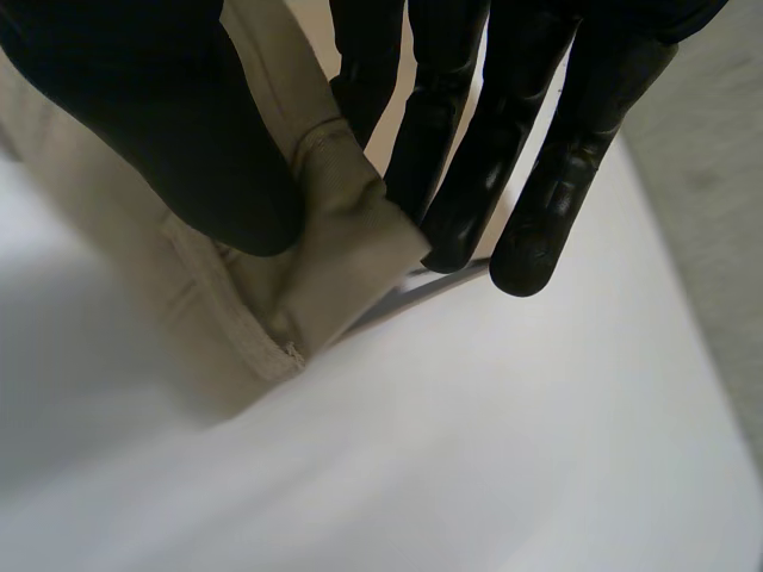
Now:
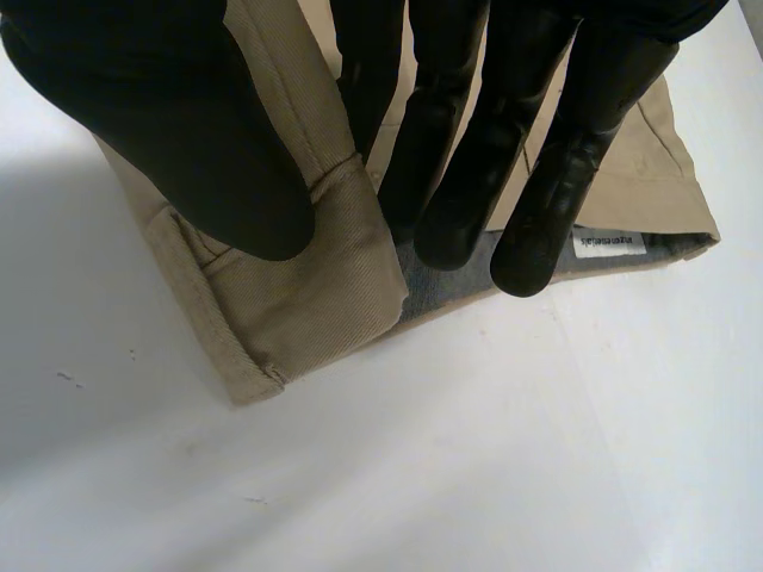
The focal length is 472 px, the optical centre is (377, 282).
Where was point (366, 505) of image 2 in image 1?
out of view
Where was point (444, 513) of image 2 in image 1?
out of view
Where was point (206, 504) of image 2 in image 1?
out of view
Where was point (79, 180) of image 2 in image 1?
out of view
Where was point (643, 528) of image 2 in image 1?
out of view
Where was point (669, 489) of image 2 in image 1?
out of view
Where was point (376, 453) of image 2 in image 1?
out of view
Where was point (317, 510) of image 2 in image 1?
out of view
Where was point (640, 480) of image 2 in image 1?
out of view
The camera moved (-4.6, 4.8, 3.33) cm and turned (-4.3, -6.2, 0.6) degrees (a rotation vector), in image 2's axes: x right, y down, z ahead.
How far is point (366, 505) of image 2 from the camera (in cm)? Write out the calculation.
Same point in image 1: out of view, so can't triangulate
Depth by eye ≈ 15.7 cm
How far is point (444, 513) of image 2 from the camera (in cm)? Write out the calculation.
Same point in image 1: out of view, so can't triangulate
Depth by eye ≈ 17.2 cm
